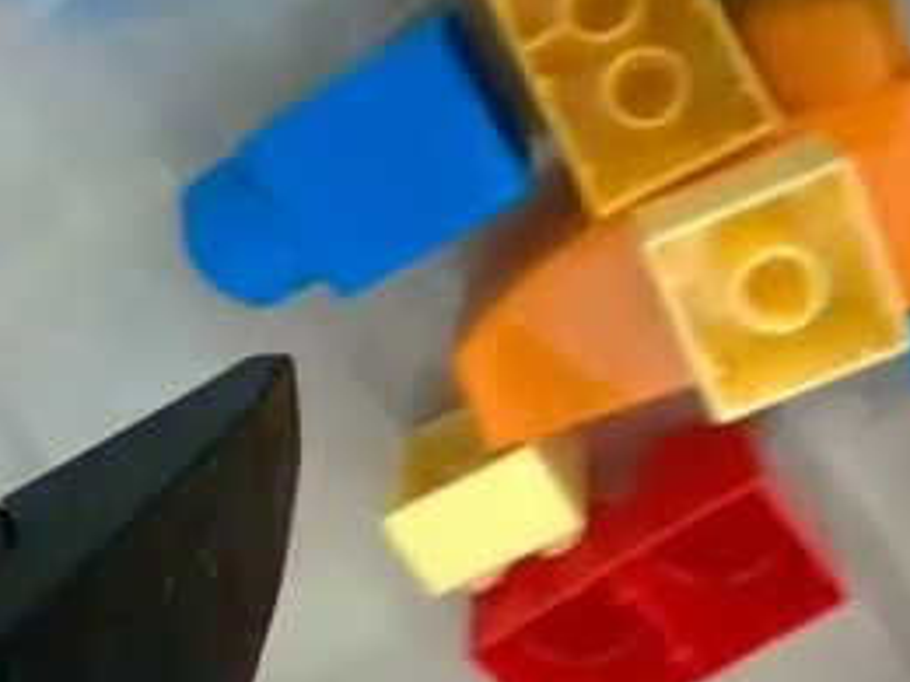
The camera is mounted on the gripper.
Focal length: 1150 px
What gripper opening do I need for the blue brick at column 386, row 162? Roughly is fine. About 3 cm
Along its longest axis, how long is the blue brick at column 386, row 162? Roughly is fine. About 6 cm
